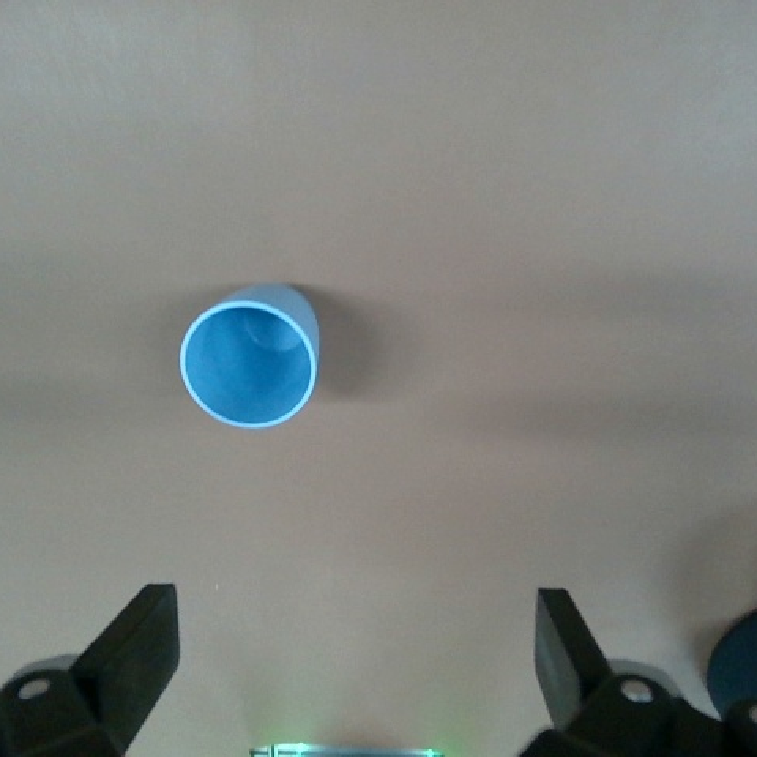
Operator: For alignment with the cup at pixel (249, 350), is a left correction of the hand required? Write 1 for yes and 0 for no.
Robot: 1
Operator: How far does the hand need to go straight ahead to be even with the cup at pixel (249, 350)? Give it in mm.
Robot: 284 millimeters
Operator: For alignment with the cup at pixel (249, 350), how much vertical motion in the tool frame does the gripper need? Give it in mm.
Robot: up by 49 millimeters
